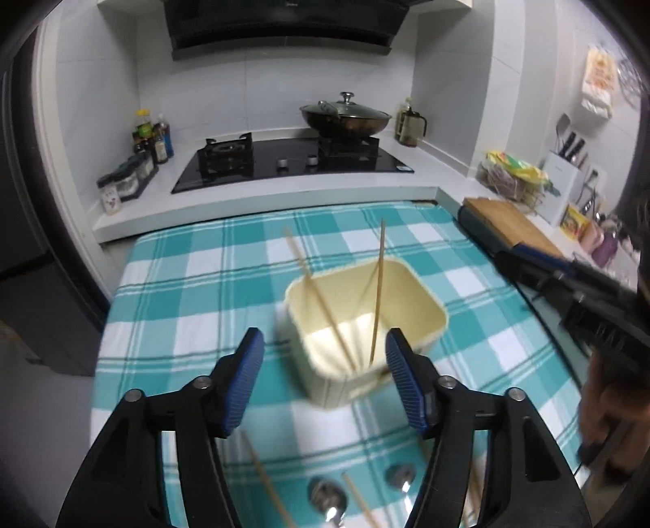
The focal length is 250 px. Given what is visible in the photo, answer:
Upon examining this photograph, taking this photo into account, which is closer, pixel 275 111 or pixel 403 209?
pixel 403 209

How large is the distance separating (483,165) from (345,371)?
897 mm

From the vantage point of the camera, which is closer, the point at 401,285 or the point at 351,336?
the point at 401,285

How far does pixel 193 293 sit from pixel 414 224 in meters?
0.549

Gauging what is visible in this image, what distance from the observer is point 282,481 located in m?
0.217

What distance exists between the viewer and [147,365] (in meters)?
0.307

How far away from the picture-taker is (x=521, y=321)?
1.309 feet

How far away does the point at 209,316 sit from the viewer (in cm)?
39.0

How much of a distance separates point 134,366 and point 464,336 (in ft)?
1.846

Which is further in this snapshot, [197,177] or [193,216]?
[197,177]

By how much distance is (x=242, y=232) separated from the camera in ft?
1.835

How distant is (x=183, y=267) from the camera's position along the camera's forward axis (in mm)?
470

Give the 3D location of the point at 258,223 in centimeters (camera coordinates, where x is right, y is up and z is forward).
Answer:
(-15.3, 10.8, 58.0)

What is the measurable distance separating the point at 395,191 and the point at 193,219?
0.554m

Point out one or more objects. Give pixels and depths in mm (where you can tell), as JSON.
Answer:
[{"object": "white counter", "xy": [284, 195], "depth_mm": 599}, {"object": "teal checked cloth", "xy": [195, 293], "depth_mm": 425}, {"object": "cream square utensil holder", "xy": [422, 308], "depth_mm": 299}, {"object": "black gas hob", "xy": [293, 162], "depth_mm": 749}, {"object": "lidded wok", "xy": [345, 115], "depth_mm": 653}, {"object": "knife block", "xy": [564, 187]}]

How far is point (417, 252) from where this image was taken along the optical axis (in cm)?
54.0

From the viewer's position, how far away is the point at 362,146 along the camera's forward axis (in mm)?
810

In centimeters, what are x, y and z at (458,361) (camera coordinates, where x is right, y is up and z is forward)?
(22.1, -15.0, 34.5)
